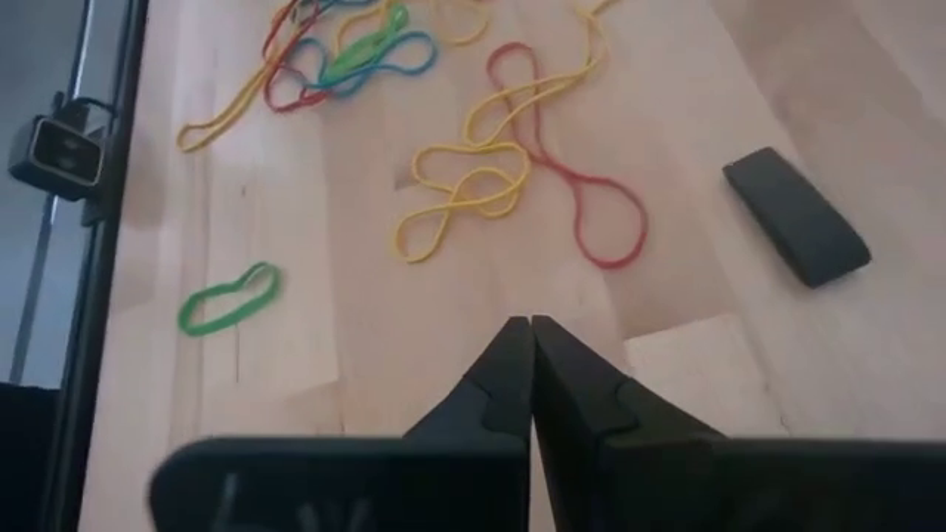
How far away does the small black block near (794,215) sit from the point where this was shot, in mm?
Estimated at 182 millimeters.
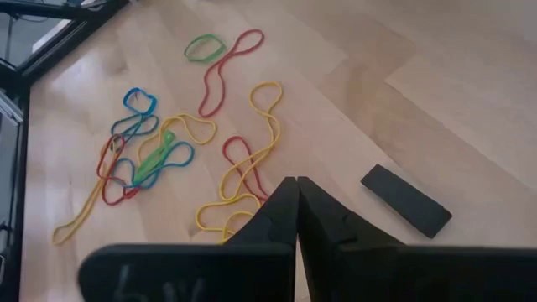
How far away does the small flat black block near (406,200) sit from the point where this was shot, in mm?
Estimated at 188 millimeters.
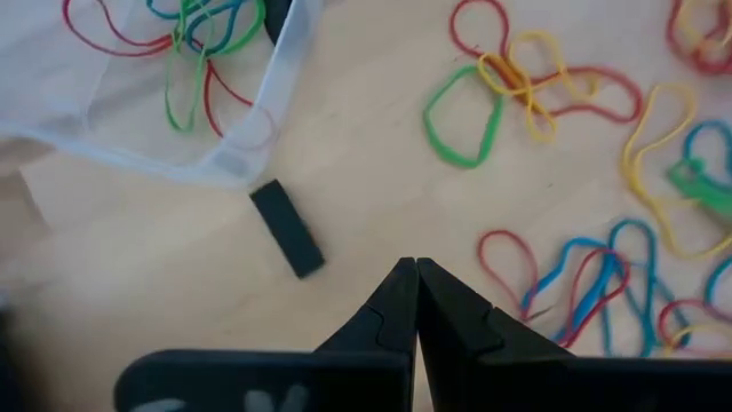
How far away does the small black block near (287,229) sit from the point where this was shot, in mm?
Estimated at 216 millimeters.
